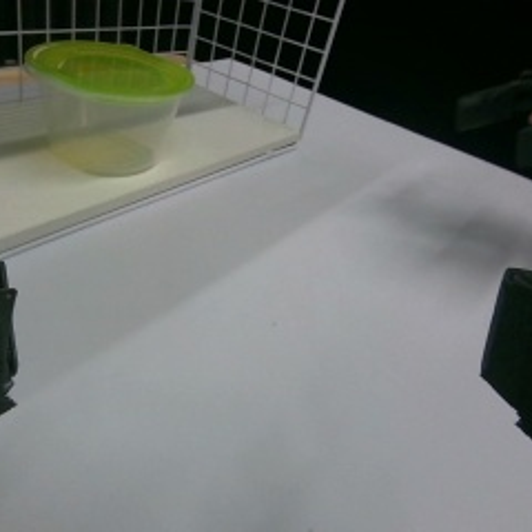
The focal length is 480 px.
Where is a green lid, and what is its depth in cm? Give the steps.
Location: (107, 72)
Edge pixels: (24, 60), (194, 81)
Size in the image = √((194 − 24)² + (81 − 60)²) = 171 px
Physical size ≈ 10.7 cm
Distance = focal length × physical size / size in the image = 480 × 10.7 / 171 = 30.0 cm
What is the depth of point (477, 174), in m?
0.518
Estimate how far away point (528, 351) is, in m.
0.082
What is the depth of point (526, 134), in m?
0.283
